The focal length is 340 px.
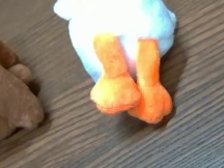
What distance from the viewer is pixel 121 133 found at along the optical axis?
0.252 m

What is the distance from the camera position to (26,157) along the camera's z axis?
277mm

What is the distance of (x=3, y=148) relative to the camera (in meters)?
0.292

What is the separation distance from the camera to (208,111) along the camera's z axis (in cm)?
23.3

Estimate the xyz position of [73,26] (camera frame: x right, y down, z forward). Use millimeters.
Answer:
(-27, -41, 245)

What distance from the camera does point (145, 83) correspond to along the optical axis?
0.756 ft

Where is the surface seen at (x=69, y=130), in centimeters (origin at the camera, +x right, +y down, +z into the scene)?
(-3.5, 3.8, 27.5)

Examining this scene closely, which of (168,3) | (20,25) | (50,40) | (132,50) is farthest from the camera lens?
(20,25)

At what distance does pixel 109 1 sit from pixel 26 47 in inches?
6.44

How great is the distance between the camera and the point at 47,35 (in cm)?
36.5

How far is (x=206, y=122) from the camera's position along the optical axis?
9.02 inches

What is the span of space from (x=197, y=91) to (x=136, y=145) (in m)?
0.060

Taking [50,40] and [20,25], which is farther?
[20,25]

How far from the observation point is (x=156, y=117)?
0.232m

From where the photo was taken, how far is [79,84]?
0.302 meters

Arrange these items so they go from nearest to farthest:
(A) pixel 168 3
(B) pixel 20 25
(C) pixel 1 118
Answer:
1. (C) pixel 1 118
2. (A) pixel 168 3
3. (B) pixel 20 25

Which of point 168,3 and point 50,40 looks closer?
point 168,3

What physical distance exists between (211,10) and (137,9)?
3.55 inches

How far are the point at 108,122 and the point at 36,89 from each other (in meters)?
0.093

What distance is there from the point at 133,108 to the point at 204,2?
0.430 feet

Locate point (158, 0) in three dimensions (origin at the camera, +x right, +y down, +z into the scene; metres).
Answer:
(0.034, -0.060, 0.245)

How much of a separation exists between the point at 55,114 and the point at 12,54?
76 mm
